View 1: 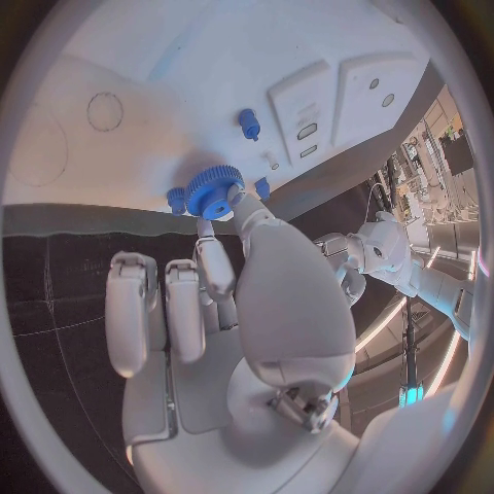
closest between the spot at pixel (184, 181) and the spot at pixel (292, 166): the spot at pixel (184, 181)
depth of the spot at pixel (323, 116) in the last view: 0.103 m
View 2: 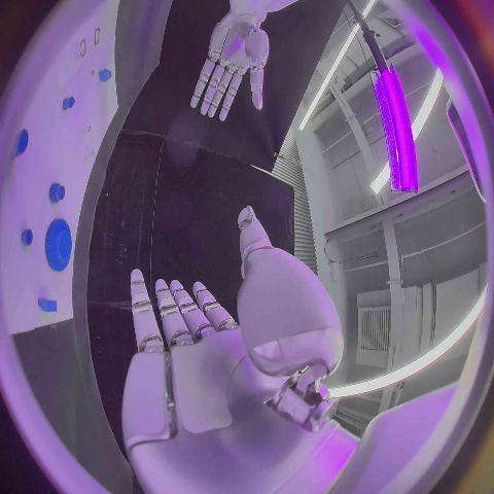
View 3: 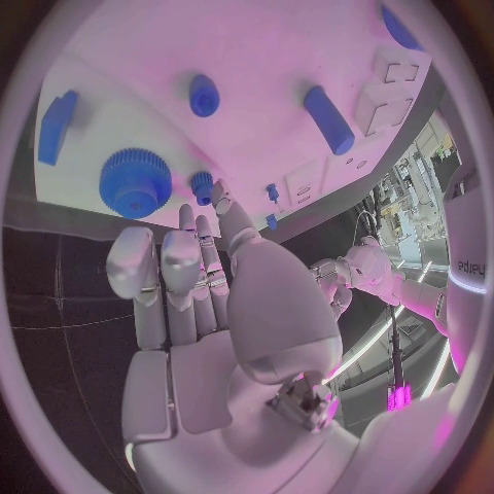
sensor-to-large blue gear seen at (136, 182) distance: 0.075 m
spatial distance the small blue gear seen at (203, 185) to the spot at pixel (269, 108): 0.077 m
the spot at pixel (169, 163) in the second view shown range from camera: 0.662 m
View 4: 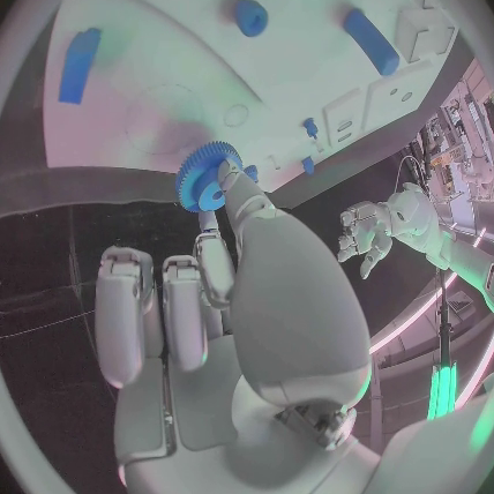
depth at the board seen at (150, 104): 0.076 m
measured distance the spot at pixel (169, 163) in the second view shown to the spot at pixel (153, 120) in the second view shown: 0.232 m
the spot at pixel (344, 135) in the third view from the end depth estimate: 1.846 m
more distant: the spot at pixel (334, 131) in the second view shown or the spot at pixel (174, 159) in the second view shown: the spot at pixel (334, 131) in the second view shown
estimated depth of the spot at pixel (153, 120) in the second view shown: 0.546 m
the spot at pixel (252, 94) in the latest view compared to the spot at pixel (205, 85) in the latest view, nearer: the spot at pixel (205, 85) in the latest view
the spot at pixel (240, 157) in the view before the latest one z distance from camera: 0.110 m
